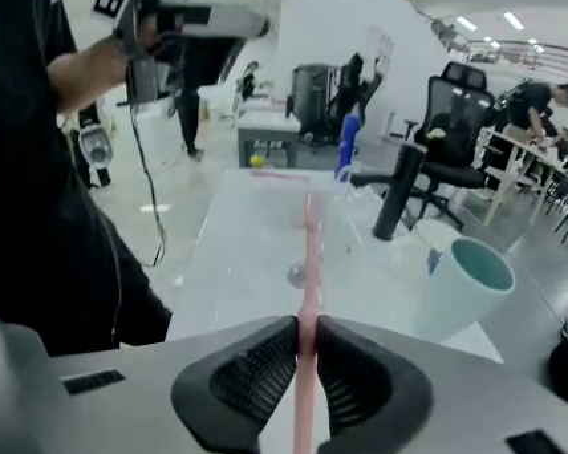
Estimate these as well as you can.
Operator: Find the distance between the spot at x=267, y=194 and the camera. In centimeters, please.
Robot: about 49.3 cm
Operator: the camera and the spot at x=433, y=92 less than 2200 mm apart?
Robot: yes
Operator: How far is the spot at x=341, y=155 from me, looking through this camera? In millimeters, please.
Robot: about 508 mm
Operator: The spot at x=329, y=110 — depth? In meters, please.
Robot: about 2.002 m
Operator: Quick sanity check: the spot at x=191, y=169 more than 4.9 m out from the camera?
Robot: no
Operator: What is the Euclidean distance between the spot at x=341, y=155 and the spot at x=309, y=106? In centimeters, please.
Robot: about 229.7 cm
